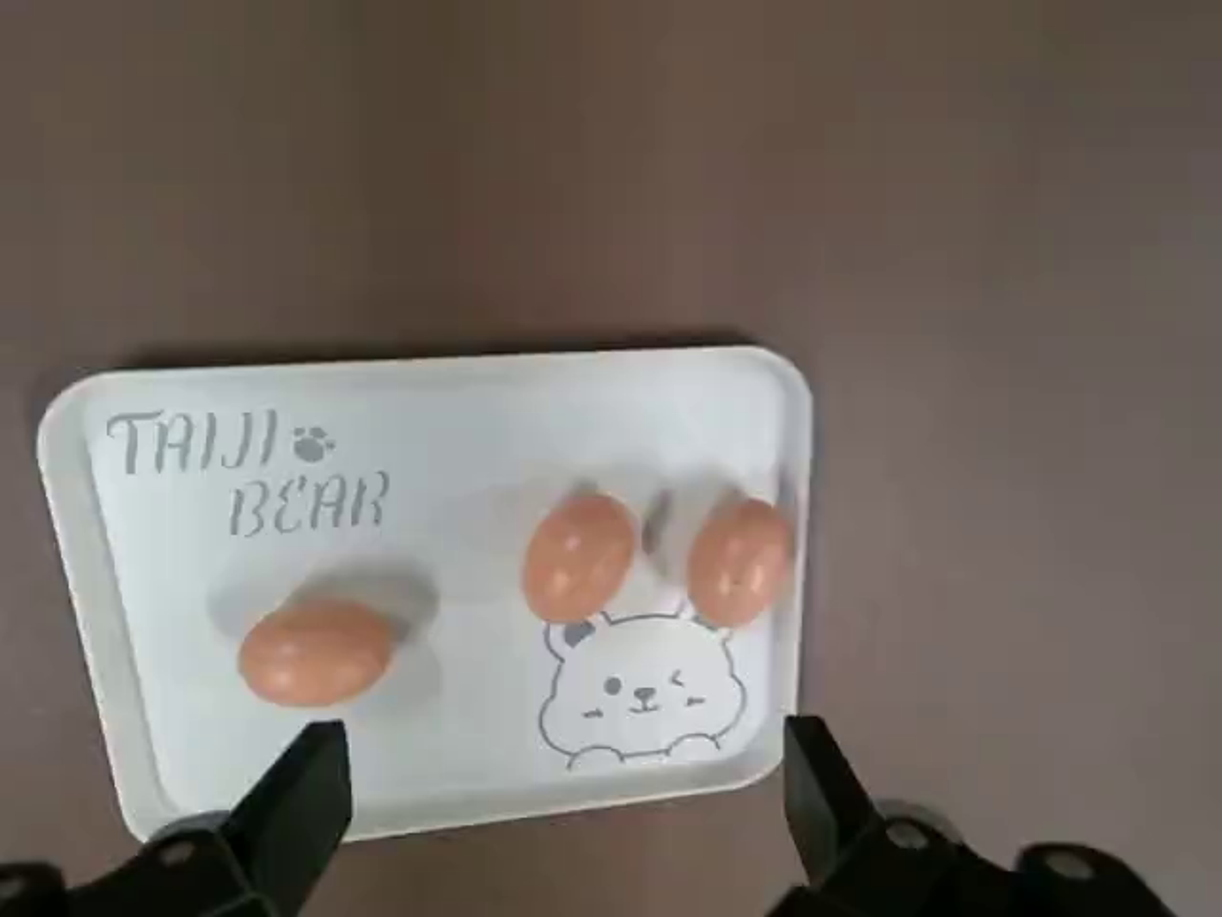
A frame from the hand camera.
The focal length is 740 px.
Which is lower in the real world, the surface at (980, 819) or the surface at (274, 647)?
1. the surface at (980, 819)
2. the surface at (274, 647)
1
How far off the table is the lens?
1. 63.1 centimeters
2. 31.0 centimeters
2
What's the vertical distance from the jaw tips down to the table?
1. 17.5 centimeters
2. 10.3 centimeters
1
